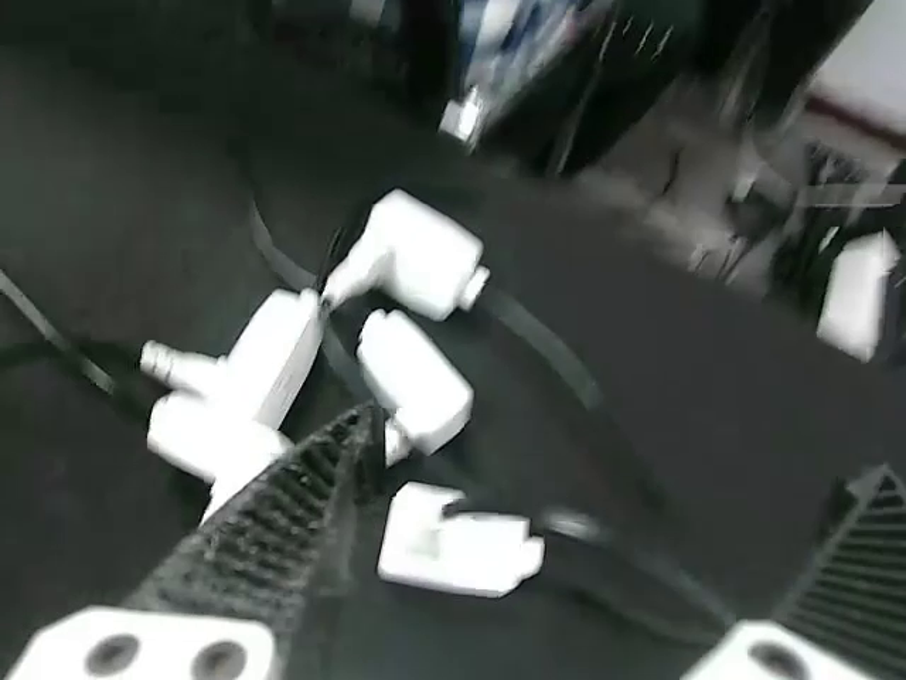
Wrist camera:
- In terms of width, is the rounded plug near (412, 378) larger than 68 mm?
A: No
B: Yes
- A: No
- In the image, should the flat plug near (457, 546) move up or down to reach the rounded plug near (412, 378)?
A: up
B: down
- A: up
